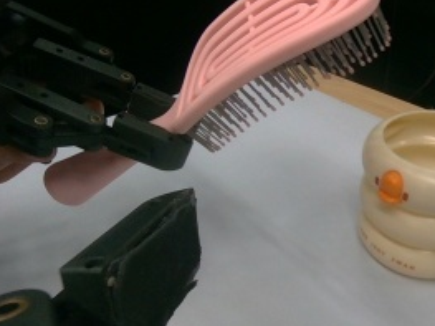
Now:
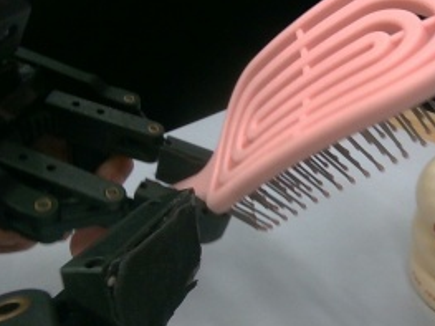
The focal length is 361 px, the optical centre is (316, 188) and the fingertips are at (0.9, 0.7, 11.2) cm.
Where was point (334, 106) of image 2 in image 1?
[270, 47]
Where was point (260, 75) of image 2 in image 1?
[217, 34]
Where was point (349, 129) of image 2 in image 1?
[279, 60]
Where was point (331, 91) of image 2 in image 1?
[269, 40]
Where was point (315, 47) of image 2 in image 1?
[258, 13]
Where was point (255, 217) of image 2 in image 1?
[210, 141]
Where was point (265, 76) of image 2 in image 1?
[221, 35]
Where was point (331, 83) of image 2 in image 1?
[269, 35]
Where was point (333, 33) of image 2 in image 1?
[271, 4]
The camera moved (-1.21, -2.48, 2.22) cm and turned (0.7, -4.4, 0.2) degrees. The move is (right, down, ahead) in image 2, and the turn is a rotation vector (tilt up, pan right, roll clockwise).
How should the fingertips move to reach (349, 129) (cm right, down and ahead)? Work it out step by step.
Same point in image 1: (279, 60)
Lens distortion: small
Without the rotation = (279, 60) rotated by (-0.7, 4.4, -0.2) degrees = (307, 66)
Disparity in y = 66 - 129 = -63 px
Pixels from centre = 66 - 188 = -122 px
Depth = (focal length * move down - pixels from centre * move ahead) / disparity = (361 * (-2.48) - (-122) * 2.22) / (-63) = (-895.28 - (-270.84)) / (-63) = -624.44 / (-63) = 9.9 cm
Right of the camera = (x - centre x) * depth / focal length = (349 - 316) * 9.9 / 361 = 0.9 cm
Down from the camera = (y - centre y) * depth / focal length = (129 - 188) * 9.9 / 361 = -1.6 cm
From the fingertips = (right, down, depth) - fingertips = (0.9, -1.6, 9.9) - (0.9, 0.7, 11.2) = (0.0, -2.3, -1.3) cm
Would closing now pinch that exact spot? no
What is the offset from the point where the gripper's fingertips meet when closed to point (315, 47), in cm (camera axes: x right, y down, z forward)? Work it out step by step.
Same point in image 1: (258, 13)
Lens distortion: small
Without the rotation = (258, 13) rotated by (-0.7, 4.4, -0.2) degrees = (286, 20)
Disparity in x = 286 - 315 = -29 px
Pixels from centre = 286 - 316 = -30 px
Depth = (focal length * move right - pixels from centre * move ahead) / disparity = (361 * (-1.21) - (-30) * 2.22) / (-29) = (-436.81 - (-66.6)) / (-29) = -370.21 / (-29) = 12.8 cm
Right of the camera = (x - centre x) * depth / focal length = (315 - 316) * 12.8 / 361 = 0.0 cm
Down from the camera = (y - centre y) * depth / focal length = (47 - 188) * 12.8 / 361 = -5.0 cm
From the fingertips = (right, down, depth) - fingertips = (0.0, -5.0, 12.8) - (0.9, 0.7, 11.2) = (-0.9, -5.7, 1.6) cm
Would closing now pinch that exact spot? no
